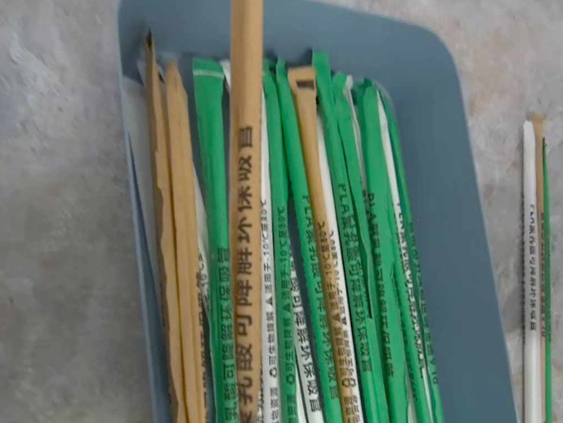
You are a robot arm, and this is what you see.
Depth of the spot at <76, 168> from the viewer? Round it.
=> 15 centimetres
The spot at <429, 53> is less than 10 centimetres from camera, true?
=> No
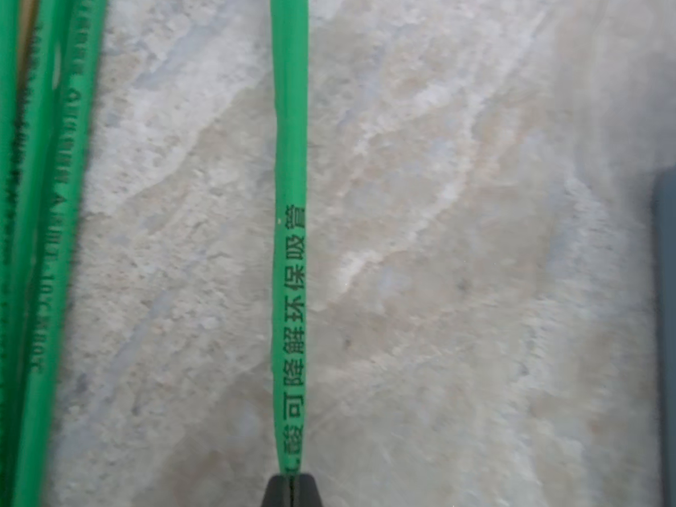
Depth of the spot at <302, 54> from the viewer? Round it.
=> 12 centimetres
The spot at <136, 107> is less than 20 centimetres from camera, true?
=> Yes
